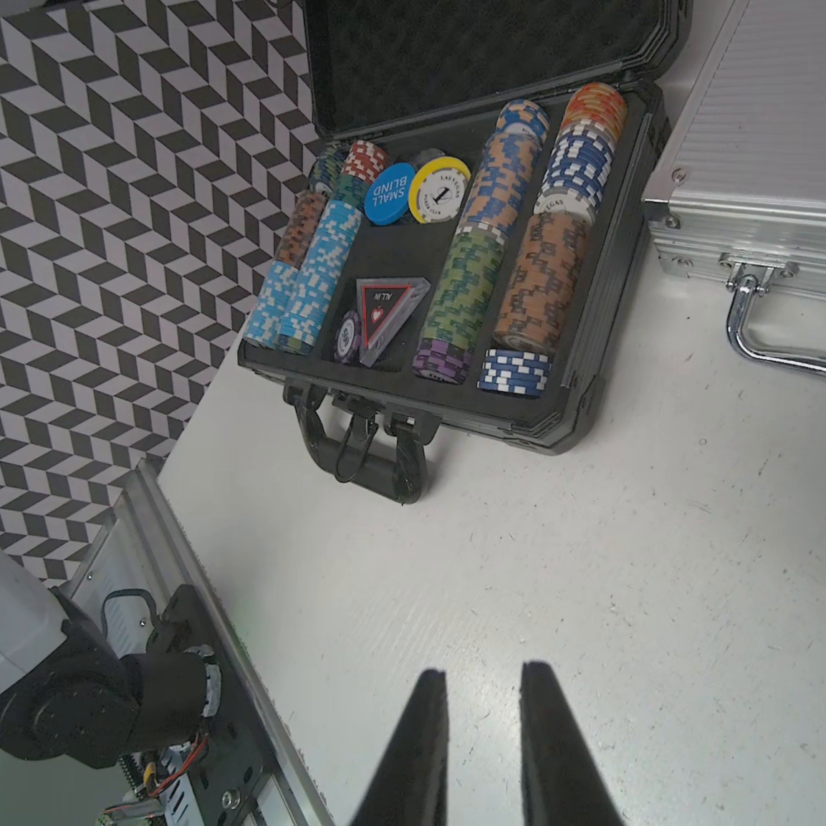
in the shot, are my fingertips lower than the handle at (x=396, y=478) Yes.
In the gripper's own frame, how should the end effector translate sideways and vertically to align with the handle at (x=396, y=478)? The gripper should go 2.9 centimetres left and 9.2 centimetres down.
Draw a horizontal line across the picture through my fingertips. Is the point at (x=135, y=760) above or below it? The point at (x=135, y=760) appears below the fingertips in the picture.
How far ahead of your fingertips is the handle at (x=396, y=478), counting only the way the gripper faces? 20.0 centimetres or so.
